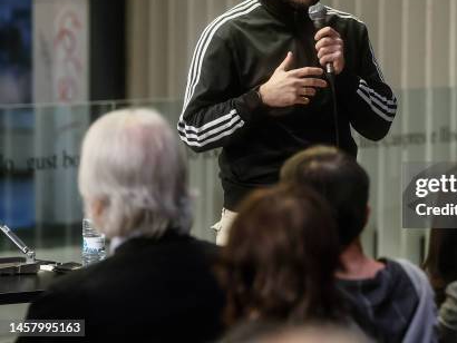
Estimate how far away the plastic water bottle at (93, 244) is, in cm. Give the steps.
Edge pixels: (86, 218), (86, 265)
Physical span ≈ 14.2 cm
Span in pixels = 265 - 218 = 47 px
Focal length ≈ 2330 px
Distance = focal length * physical span / span in pixels = 2330 * 14.2 / 47 = 704.0 cm
